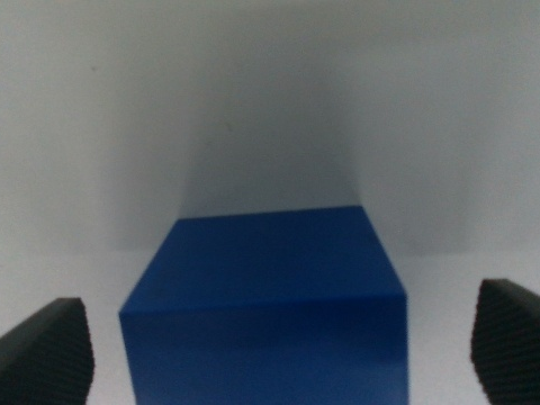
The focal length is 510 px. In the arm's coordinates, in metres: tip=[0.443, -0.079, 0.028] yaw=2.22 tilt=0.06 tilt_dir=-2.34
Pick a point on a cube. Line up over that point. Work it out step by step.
Cube: pixel (266, 306)
Where the gripper would land: (276, 335)
Error right in the image ≈ -0.002 m
Error up in the image ≈ 0.010 m
Image right, in the arm's axes = (cos(yaw), sin(yaw)) = (cos(2.22), sin(2.22)) = (-0.605, 0.797)
Image up, in the arm's axes = (-sin(yaw), cos(yaw)) = (-0.797, -0.605)
Move = error right × image right + error up × image up = -0.002 × (-0.605, 0.797) + 0.010 × (-0.797, -0.605) = (-0.007, -0.008) m
Goal = tip + move = (0.443, -0.079) + (-0.007, -0.008) = (0.436, -0.087) m
Distance to move = √((-0.007)² + (-0.008)²) = 0.011 m
Lined up to begin with (within 0.02 m)? 0.011 < 0.02, so yes
